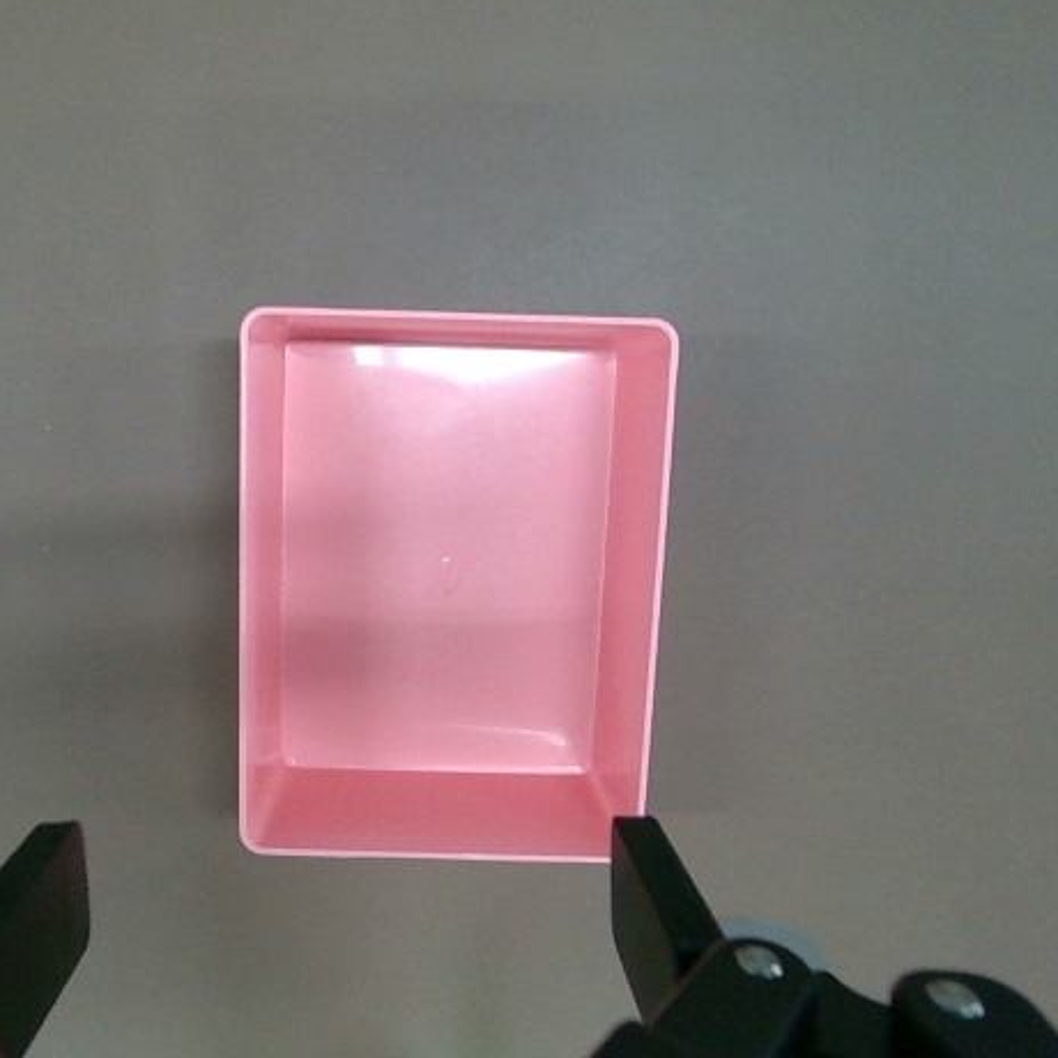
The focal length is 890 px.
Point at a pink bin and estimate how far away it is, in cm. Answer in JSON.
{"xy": [456, 477], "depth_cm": 59.7}
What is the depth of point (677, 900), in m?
0.120
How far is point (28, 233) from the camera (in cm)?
57.7
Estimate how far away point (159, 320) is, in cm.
58.5
